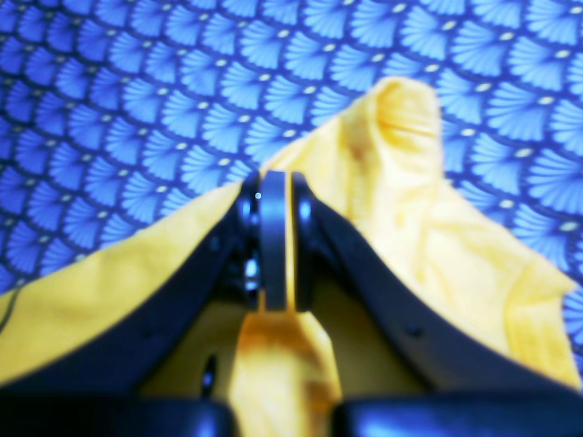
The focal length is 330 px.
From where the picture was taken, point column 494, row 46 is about 7 in away.
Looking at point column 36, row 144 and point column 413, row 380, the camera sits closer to point column 413, row 380.
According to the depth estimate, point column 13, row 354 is 6 in from the camera.
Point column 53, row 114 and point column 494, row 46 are 10 in apart.
